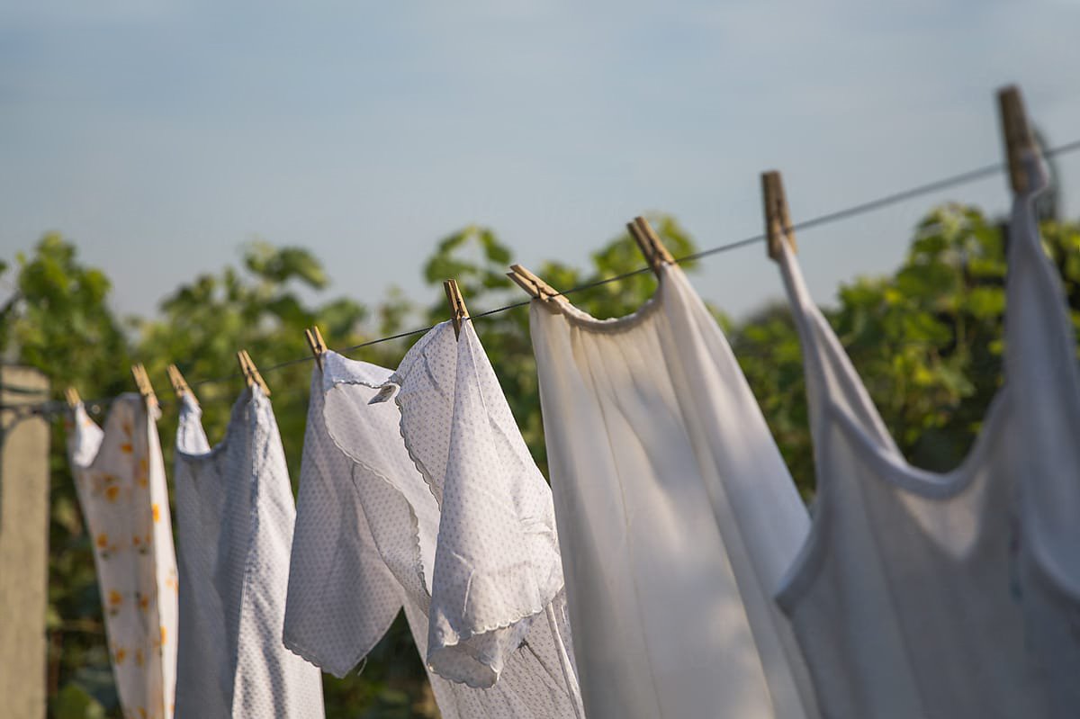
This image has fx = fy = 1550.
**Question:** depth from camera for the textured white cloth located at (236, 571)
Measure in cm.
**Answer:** 251.1 cm

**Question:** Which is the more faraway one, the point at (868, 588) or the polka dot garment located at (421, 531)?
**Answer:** the polka dot garment located at (421, 531)

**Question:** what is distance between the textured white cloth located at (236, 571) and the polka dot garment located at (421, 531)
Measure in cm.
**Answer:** 40.0 cm

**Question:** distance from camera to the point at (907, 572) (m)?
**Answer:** 1.676 m

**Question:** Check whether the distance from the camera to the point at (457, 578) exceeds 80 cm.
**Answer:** yes

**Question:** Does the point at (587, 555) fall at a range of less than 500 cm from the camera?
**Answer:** yes

